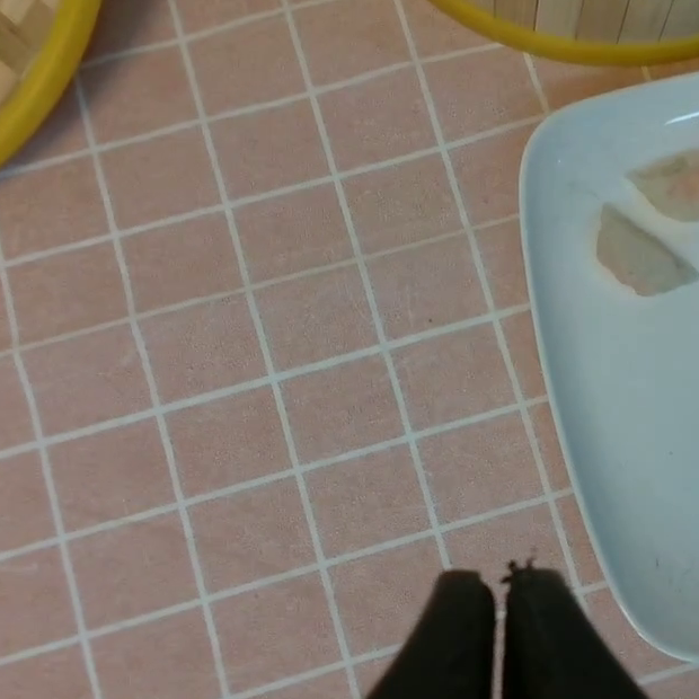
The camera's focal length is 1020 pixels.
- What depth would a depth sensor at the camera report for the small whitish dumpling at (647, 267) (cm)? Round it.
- approx. 42cm
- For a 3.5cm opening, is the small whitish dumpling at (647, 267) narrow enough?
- yep
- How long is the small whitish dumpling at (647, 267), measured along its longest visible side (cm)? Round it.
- approx. 4cm
